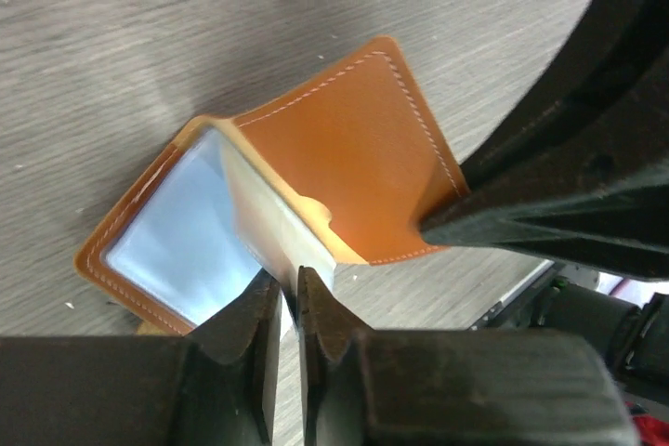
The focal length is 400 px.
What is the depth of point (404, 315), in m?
0.267
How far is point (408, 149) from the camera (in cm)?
13.1
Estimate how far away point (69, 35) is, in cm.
13.0
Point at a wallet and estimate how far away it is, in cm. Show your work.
Position in the image: (328, 164)
Endpoints: (94, 282), (438, 130)
Apparent size = sqrt((438 - 94)^2 + (282 - 130)^2) = 376 px
Real size: about 13.1 cm
Depth = focal length * real size / apparent size = 400 * 13.1 / 376 = 13.9 cm
